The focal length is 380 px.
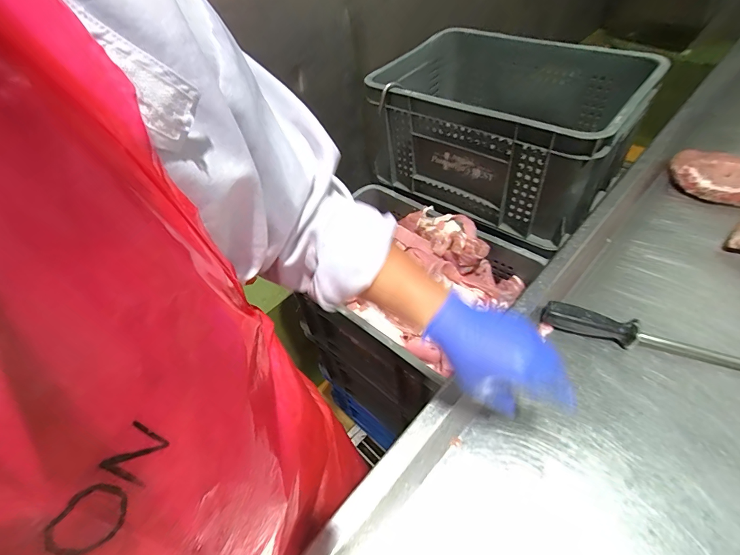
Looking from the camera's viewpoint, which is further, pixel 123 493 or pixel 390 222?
pixel 390 222

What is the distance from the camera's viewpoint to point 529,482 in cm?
44.0

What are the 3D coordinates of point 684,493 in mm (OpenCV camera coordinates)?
(351, 241, 422)

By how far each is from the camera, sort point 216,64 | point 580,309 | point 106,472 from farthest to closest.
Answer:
point 580,309 → point 216,64 → point 106,472

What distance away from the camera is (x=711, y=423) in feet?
1.541

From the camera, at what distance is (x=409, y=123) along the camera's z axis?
0.808 metres

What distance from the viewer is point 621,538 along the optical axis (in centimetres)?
40.0

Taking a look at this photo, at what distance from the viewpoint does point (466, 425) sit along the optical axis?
0.484m

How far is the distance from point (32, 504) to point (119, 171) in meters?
0.144

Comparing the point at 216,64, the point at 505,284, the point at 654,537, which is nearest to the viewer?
the point at 216,64

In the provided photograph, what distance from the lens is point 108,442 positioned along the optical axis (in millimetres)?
172

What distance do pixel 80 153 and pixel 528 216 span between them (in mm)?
786

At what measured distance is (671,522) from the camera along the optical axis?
407 mm

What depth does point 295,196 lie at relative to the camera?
35.1 cm

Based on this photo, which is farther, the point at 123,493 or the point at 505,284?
the point at 505,284

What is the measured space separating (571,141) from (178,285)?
25.40 inches

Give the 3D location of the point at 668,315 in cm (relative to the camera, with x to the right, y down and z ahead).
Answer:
(45.1, 5.8, 57.0)

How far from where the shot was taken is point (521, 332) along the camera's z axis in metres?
0.391

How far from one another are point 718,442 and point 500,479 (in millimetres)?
268

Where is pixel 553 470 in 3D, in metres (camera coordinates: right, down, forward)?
(0.216, 0.227, 0.444)

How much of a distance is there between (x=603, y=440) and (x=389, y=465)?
0.871ft

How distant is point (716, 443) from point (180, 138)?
638 mm

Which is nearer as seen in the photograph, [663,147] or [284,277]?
[284,277]
